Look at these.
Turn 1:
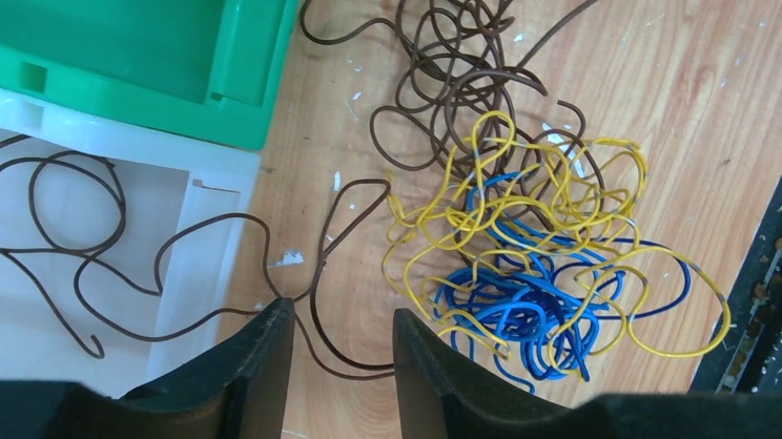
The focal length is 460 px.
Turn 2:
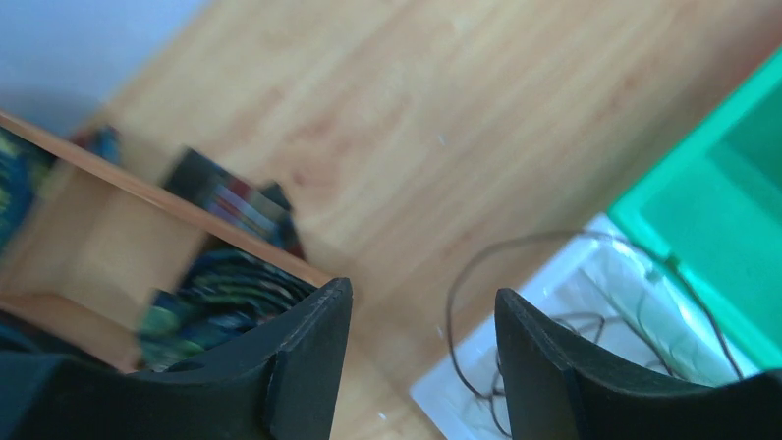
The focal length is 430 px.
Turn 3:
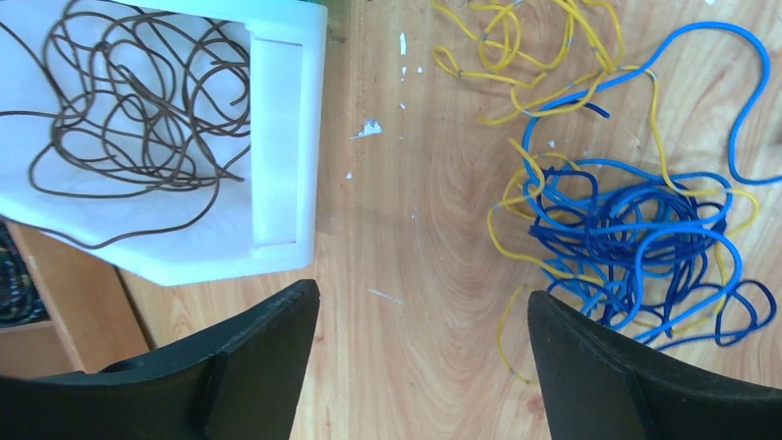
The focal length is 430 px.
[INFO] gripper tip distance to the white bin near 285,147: 90mm
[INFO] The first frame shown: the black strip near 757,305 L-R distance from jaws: 231mm right
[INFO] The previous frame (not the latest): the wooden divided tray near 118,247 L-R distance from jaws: 199mm left
